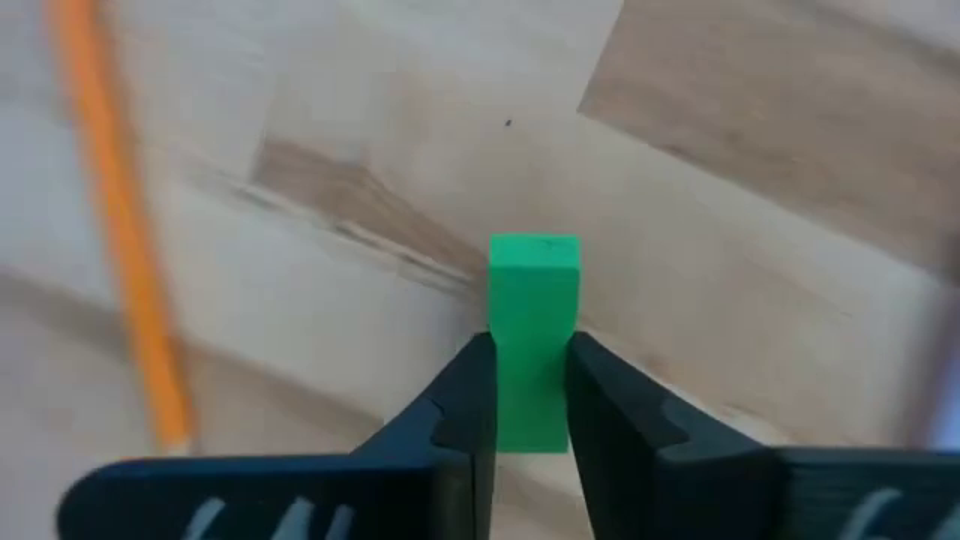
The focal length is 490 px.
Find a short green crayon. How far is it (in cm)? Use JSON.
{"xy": [534, 333], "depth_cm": 10.1}
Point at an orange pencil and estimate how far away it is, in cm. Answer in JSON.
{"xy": [128, 225], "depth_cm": 11.9}
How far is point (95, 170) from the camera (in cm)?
11.6
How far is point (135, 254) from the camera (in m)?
0.12
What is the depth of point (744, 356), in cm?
12.3
